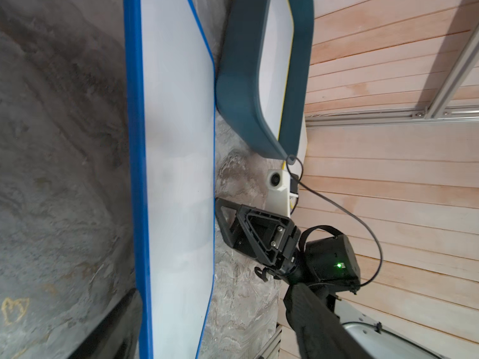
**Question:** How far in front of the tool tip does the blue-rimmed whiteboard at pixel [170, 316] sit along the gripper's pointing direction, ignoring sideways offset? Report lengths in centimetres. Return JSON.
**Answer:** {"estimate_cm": 2.8}

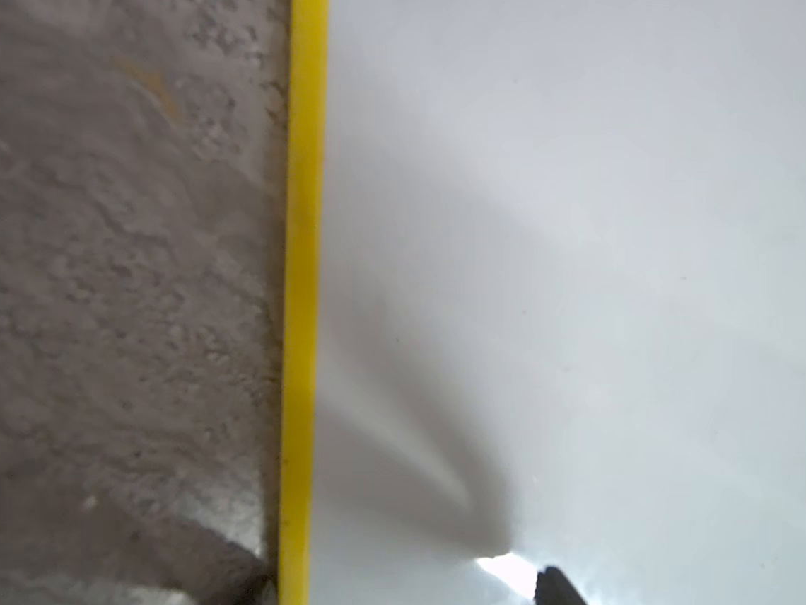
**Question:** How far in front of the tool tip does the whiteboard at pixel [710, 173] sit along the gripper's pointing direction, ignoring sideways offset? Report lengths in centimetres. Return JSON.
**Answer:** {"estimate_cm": 3.9}

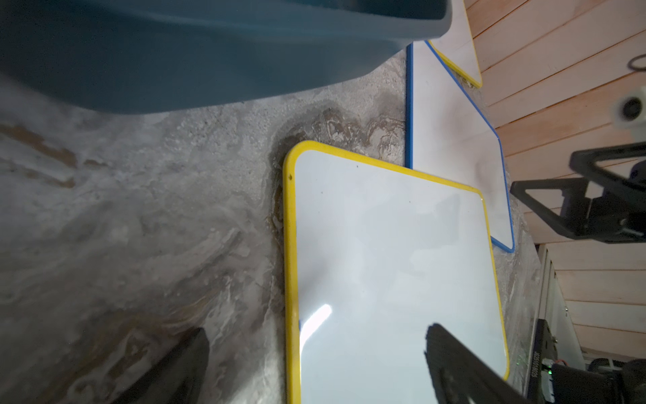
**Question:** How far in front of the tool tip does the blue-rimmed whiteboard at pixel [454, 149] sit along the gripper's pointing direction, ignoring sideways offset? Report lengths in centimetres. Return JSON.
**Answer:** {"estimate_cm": 23.2}

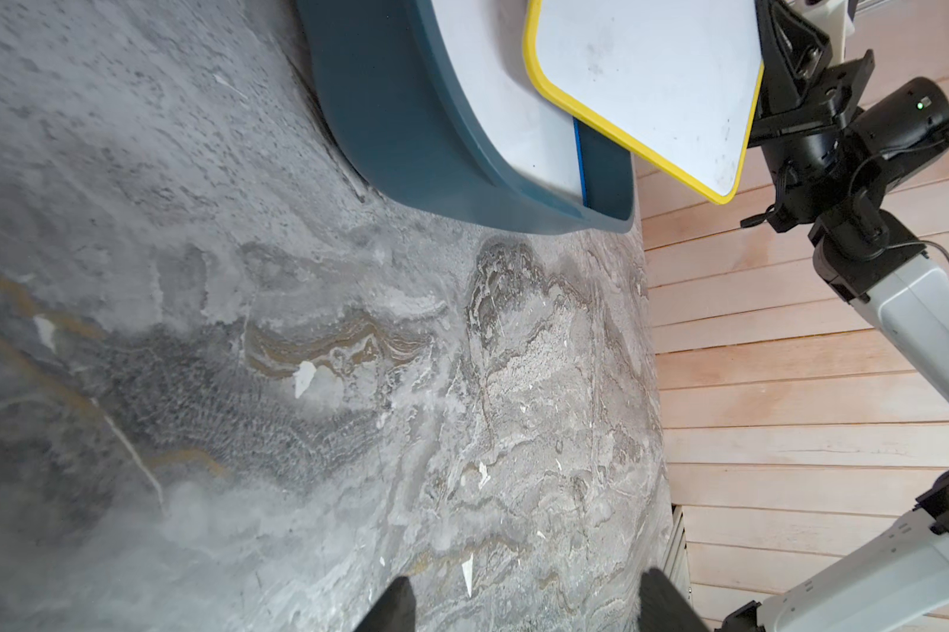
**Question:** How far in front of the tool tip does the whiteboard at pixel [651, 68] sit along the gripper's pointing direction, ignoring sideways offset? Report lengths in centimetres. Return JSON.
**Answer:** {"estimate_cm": 19.9}

